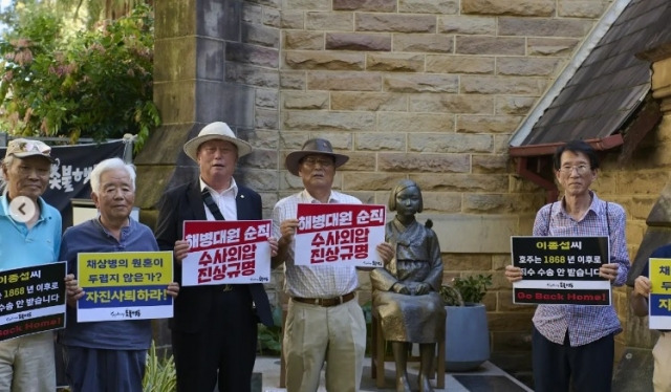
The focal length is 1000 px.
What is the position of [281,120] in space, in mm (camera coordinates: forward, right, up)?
(9727, -526, 741)

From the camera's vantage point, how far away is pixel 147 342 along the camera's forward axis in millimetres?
4898

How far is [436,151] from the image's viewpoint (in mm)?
9906

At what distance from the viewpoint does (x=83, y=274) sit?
4.81m

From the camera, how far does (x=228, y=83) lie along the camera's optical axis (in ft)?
30.4

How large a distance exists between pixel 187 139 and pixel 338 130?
1.58 m

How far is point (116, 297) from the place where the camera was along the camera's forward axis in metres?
4.85

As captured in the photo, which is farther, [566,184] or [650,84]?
[650,84]

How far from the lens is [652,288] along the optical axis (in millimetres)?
4660

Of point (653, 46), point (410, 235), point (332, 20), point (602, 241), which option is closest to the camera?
point (602, 241)

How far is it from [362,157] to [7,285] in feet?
18.2

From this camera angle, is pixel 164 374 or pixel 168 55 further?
pixel 168 55

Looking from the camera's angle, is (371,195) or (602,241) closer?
(602,241)

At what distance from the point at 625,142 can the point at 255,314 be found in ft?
10.9

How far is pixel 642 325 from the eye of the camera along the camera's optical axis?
6.35 m

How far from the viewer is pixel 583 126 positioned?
339 inches

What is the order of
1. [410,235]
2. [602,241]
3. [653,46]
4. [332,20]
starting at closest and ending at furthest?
[602,241] < [653,46] < [410,235] < [332,20]

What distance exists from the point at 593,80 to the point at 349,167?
2.46 m

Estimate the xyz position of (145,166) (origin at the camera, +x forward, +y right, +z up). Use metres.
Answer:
(9.15, -1.74, 0.27)

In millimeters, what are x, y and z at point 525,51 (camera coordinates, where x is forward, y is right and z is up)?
(10016, 1909, 1446)

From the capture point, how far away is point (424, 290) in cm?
802

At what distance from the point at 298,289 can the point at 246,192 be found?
0.63 metres

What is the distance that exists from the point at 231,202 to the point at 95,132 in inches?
181
